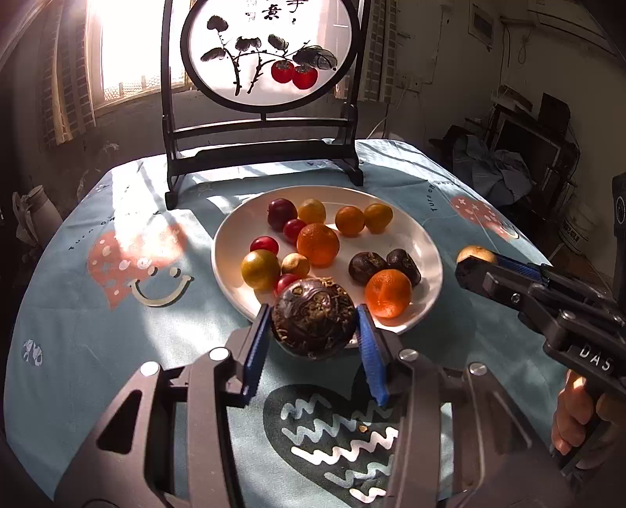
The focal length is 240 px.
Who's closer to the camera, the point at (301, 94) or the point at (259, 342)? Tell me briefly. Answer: It looks like the point at (259, 342) is nearer.
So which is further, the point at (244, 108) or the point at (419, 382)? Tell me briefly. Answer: The farther one is the point at (244, 108).
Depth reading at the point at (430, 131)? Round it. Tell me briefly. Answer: It's 115cm away.
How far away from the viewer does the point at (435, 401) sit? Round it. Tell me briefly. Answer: Depth: 5cm.
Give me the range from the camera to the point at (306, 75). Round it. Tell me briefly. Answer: 33cm from the camera.
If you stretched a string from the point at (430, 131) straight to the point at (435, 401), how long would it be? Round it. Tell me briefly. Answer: 145cm
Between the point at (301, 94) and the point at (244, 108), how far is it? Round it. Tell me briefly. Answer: Close to 10cm.
